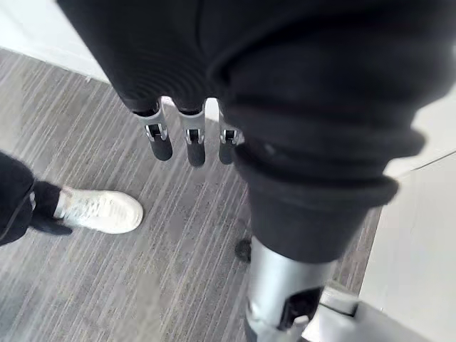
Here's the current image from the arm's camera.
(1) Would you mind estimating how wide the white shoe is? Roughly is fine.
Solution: 4 inches
